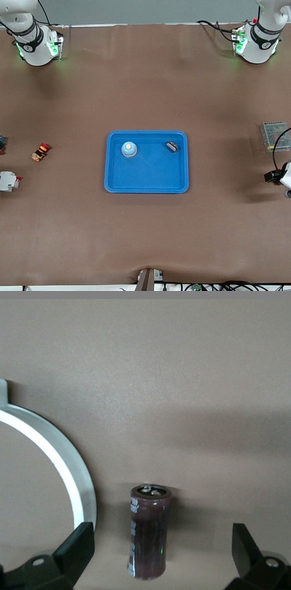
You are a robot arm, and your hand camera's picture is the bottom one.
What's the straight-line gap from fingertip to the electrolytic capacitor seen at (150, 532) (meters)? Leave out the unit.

0.011

